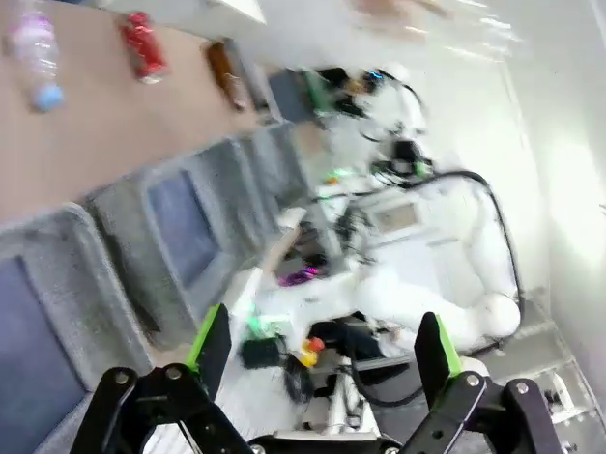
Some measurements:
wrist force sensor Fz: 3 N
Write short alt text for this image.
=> A tilted wrist-camera view of a robot workspace, with gray bins beside a tan surface and a white robot arm in the background.
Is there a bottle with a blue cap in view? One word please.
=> Yes
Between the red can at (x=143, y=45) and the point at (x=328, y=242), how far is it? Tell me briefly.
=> approx 170.0 centimeters
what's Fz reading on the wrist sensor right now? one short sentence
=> The wrist force sensor reads 3 N on Fz.
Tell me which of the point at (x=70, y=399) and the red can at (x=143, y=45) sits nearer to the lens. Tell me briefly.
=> The point at (x=70, y=399) is closer.
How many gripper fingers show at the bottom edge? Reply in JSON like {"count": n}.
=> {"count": 2}
